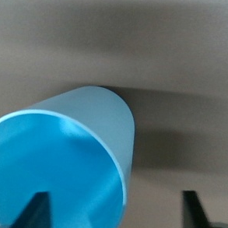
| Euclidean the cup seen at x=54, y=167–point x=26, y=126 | 3 cm. |
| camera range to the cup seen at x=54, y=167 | 21 cm. |
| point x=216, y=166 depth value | 21 cm. |
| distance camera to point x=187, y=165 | 22 cm. |
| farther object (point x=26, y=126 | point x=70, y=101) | Point x=26, y=126. |
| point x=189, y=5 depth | 18 cm. |
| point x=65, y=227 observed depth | 17 cm. |
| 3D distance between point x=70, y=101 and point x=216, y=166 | 12 cm. |
